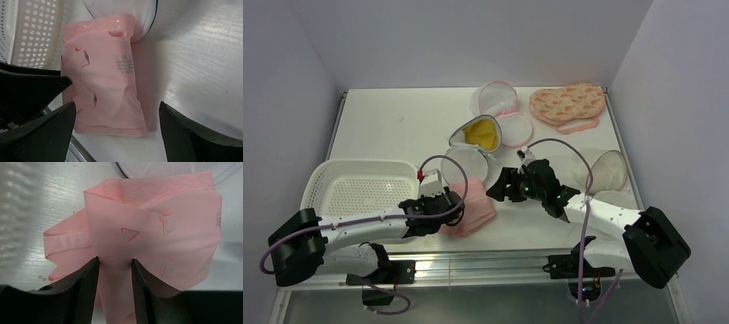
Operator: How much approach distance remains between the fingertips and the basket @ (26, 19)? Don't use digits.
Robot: nineteen centimetres
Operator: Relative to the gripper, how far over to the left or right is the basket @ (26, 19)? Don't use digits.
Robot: sixteen centimetres left
